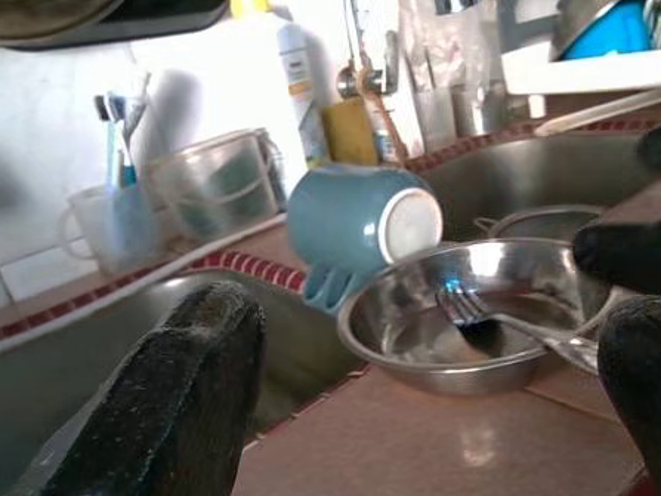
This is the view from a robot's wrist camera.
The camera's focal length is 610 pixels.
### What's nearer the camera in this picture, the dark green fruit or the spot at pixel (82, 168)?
not in frame

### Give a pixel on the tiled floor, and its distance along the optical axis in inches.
tiled floor not found

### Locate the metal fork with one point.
(482, 316)

